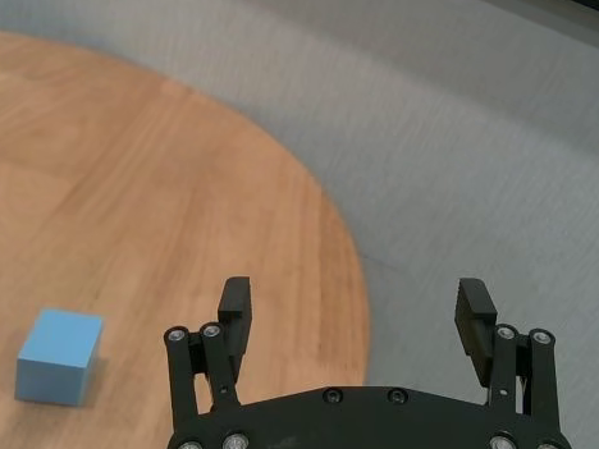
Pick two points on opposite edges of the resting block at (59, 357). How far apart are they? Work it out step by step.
True size ~ 3.2 cm
Opposite edges: (20, 350), (92, 364)
Size in pixels = sqrt((92 - 20)**2 + (364 - 350)**2) = 73 px
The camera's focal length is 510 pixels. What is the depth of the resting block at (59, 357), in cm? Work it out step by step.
Distance = focal length * true size / size in pixels = 510 * 3.2 / 73 = 22.4 cm
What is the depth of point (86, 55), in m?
0.576
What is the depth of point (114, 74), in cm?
55.9
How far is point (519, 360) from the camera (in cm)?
13.5
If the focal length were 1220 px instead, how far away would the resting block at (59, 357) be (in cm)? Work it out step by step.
Distance = focal length * true size / size in pixels = 1220 * 3.2 / 73 = 53.5 cm
